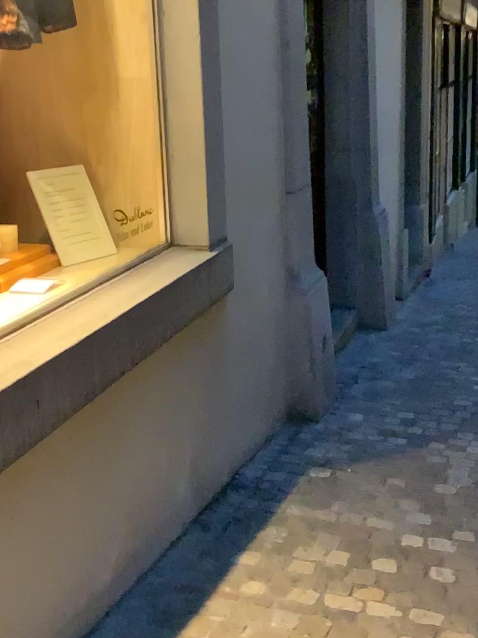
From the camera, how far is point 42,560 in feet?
7.25

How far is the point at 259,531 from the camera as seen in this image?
10.2ft

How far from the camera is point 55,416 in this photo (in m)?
2.14

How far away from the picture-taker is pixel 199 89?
121 inches

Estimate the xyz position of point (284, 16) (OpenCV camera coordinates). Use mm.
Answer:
(191, -1278, 3723)

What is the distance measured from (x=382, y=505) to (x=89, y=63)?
1912 millimetres

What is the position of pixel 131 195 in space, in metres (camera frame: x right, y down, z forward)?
(-0.38, -0.44, 3.22)

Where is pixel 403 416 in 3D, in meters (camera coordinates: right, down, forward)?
(0.81, 0.48, 4.44)

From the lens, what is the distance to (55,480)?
222 centimetres

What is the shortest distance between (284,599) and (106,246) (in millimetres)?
1306

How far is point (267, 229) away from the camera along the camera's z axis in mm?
3822

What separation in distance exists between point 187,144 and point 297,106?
1.20 m

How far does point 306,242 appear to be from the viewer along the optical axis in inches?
175

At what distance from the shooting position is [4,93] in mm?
2968

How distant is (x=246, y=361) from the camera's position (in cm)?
364
